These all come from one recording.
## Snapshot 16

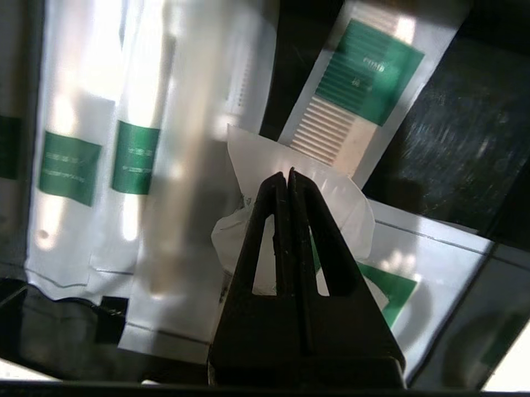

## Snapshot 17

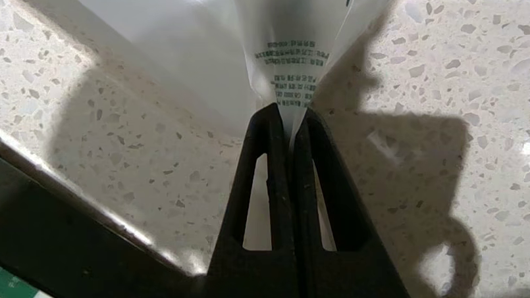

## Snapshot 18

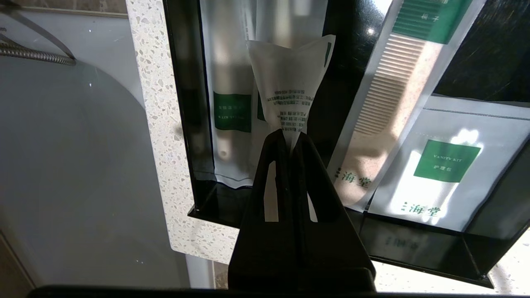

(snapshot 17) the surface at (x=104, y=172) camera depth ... 16.9 centimeters
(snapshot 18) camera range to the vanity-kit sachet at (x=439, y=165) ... 17.0 centimeters
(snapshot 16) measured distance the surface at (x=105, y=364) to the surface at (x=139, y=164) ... 9.0 centimeters
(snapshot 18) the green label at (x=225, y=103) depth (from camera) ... 18.3 centimeters
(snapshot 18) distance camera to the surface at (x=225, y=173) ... 22.1 centimeters
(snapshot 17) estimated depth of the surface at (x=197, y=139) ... 16.0 centimeters
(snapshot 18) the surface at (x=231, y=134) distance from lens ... 19.7 centimeters
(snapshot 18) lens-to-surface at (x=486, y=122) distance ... 15.1 centimeters
